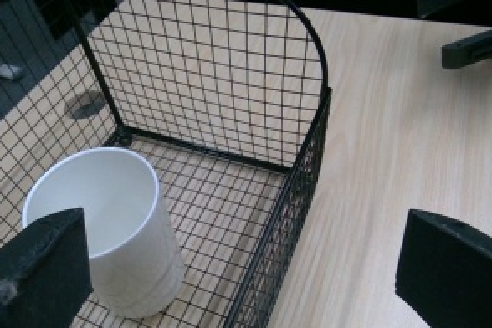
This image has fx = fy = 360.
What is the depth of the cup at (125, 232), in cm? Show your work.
Real size ≈ 11.1 cm
Edges: (55, 165), (179, 284)
Apparent size = √((179 − 55)² + (284 − 165)²) = 172 px
Depth = focal length × real size / apparent size = 360 × 11.1 / 172 = 23.2 cm
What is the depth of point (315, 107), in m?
0.366
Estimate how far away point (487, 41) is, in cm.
28.8
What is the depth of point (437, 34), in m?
0.412
